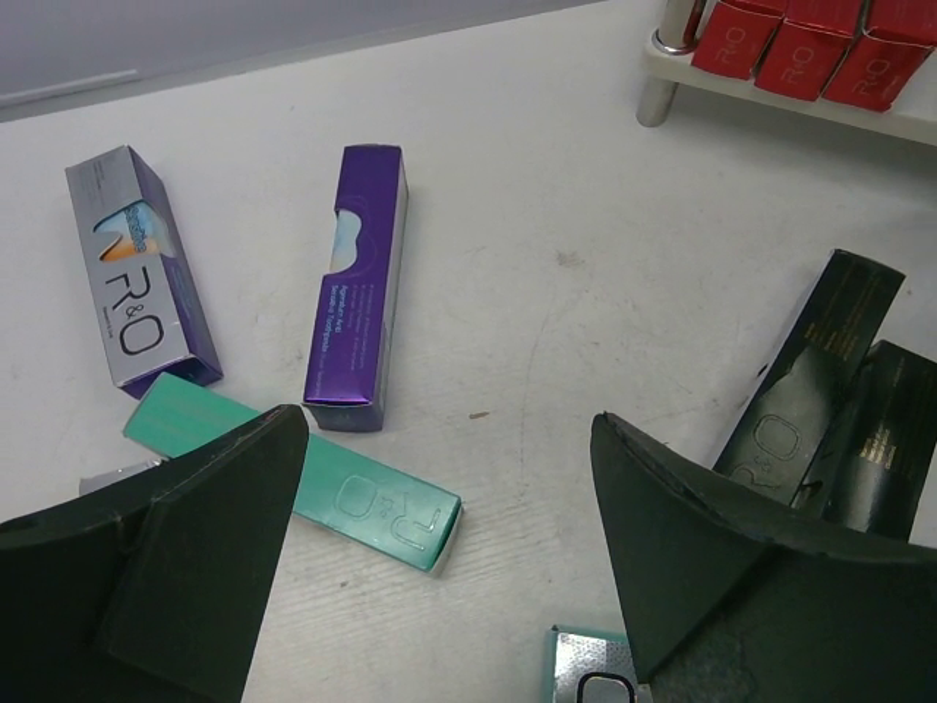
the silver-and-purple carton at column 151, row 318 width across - 6 cm
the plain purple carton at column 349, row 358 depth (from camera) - 32 cm
